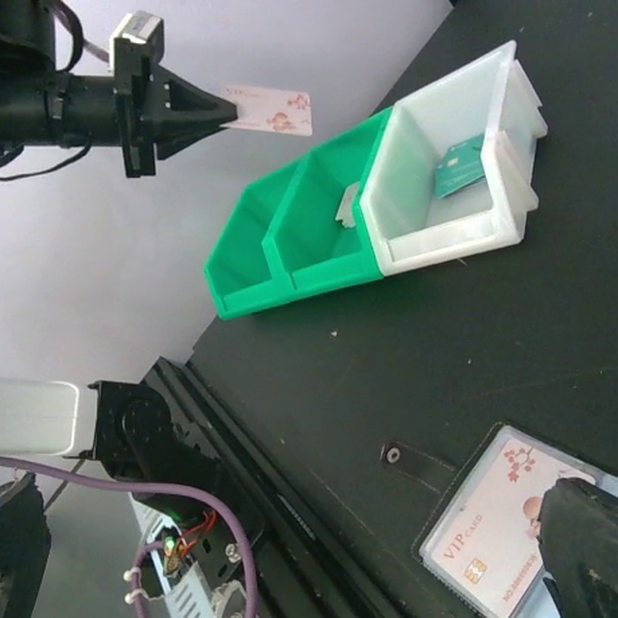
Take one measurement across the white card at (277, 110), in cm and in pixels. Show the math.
True span ~ 6.8 cm
Edges: (237, 107), (311, 114)
Span in the image = sqrt((311 - 237)**2 + (114 - 107)**2) = 74 px
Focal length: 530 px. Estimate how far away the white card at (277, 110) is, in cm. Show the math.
Distance from the camera = focal length * true span / span in the image = 530 * 6.8 / 74 = 48.7 cm
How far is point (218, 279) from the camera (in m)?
0.626
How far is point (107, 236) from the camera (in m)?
0.688
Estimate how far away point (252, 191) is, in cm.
67.4
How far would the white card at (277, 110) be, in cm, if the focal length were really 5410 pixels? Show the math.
Distance from the camera = focal length * true span / span in the image = 5410 * 6.8 / 74 = 497.1 cm
